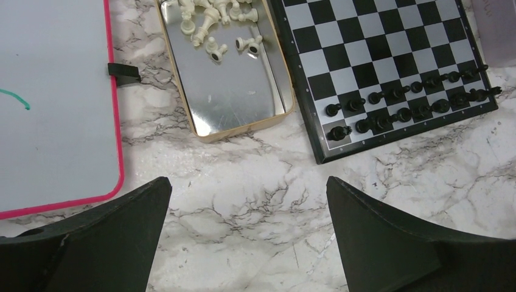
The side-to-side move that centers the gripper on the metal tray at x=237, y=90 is 20 mm left.
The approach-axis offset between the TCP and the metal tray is 189 mm.
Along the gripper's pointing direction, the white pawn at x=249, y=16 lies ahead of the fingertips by 262 mm.
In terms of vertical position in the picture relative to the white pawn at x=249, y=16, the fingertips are further down.
